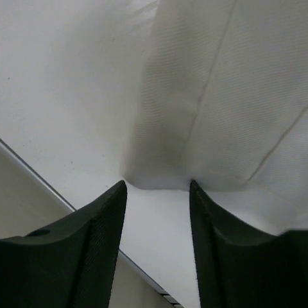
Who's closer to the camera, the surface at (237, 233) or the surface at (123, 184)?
Between the surface at (237, 233) and the surface at (123, 184), the one more in the foreground is the surface at (237, 233).
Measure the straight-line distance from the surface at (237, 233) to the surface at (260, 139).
The segment joining the surface at (237, 233) and the surface at (260, 139) has a length of 5.9 cm.
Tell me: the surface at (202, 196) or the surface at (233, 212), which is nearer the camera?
In this photo, of the surface at (202, 196) and the surface at (233, 212), the one closer to the camera is the surface at (202, 196).
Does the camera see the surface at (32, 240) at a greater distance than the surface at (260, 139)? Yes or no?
No
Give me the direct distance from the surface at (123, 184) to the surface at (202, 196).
The segment joining the surface at (123, 184) and the surface at (202, 196) has a length of 4.5 cm.
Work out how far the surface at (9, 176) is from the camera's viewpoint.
The distance between the lens and the surface at (9, 176) is 24.4 cm.
